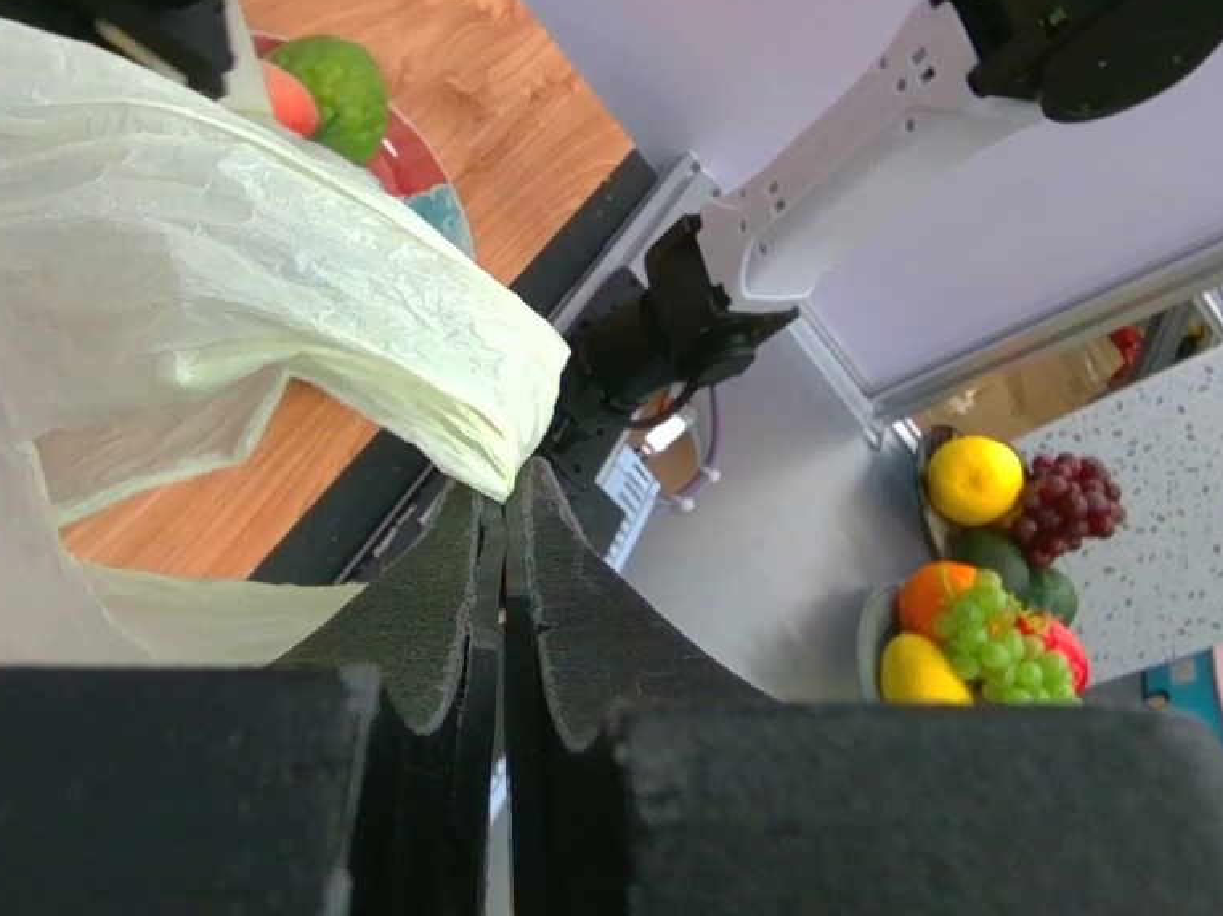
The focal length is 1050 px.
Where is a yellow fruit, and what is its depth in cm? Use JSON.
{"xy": [976, 464], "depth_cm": 89.4}
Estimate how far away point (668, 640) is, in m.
0.083
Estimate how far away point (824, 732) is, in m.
0.033
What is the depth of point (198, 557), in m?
0.461
